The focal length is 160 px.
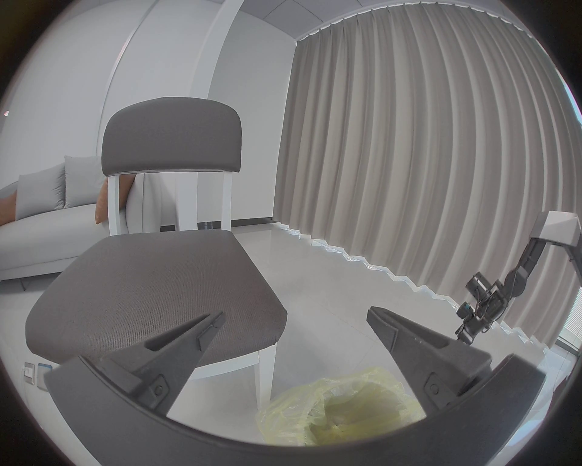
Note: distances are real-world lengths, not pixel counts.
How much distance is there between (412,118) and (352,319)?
4.916ft

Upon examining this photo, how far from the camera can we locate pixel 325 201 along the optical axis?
5.093ft

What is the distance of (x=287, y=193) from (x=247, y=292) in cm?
186.1

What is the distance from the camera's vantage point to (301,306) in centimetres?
76.8

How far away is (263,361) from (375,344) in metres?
0.63

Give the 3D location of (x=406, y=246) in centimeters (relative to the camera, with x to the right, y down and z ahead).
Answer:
(87.7, 9.9, 102.2)

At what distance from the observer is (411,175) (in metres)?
0.97

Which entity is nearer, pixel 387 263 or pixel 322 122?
pixel 387 263

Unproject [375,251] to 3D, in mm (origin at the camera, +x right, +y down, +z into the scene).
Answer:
(714, 153, 1211)

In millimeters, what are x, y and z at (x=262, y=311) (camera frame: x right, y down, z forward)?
(-32, 87, 164)

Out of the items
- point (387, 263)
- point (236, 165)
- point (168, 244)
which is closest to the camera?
point (168, 244)

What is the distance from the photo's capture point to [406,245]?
101.9 centimetres

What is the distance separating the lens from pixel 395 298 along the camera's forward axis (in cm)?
86.8

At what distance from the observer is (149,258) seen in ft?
0.71

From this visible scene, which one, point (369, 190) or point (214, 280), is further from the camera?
point (369, 190)

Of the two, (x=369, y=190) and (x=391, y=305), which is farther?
(x=369, y=190)

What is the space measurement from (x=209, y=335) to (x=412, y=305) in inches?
45.54

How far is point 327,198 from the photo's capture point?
1.54 m

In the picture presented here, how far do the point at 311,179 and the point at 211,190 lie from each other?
107.6 centimetres

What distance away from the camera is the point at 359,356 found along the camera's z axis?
1.628ft

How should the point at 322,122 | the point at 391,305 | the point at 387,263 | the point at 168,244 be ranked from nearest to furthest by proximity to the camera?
the point at 168,244
the point at 391,305
the point at 387,263
the point at 322,122

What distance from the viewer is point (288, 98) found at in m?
1.73

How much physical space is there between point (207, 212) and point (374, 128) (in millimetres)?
1815
